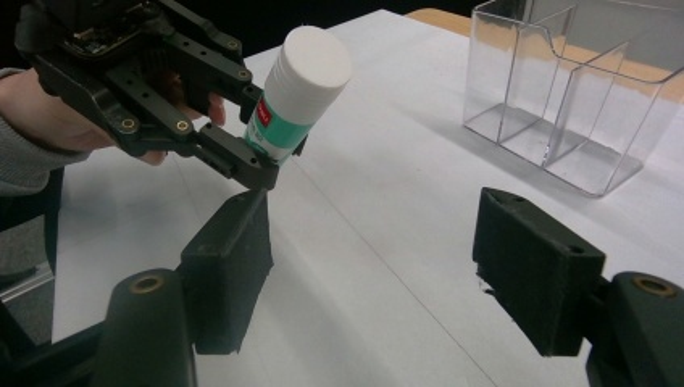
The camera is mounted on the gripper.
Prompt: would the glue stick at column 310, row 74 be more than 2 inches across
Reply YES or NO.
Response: NO.

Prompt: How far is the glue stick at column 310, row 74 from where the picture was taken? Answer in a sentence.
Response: Looking through the camera, the glue stick at column 310, row 74 is about 5.0 inches away.

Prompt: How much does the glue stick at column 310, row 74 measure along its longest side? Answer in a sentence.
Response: A ruler laid along the glue stick at column 310, row 74 would read about 2.3 inches.

